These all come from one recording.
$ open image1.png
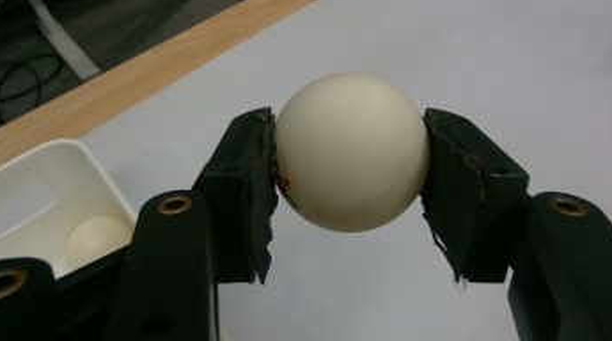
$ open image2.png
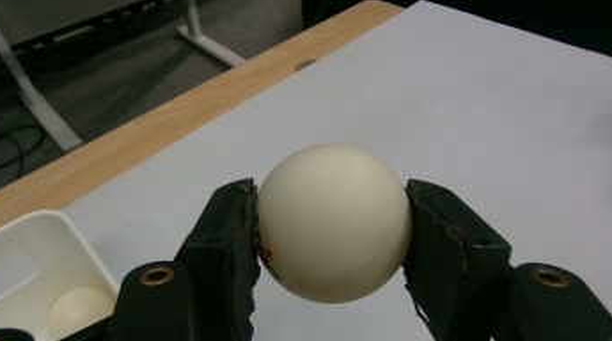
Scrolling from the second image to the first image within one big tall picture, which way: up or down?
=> down
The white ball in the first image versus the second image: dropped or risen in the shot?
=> risen
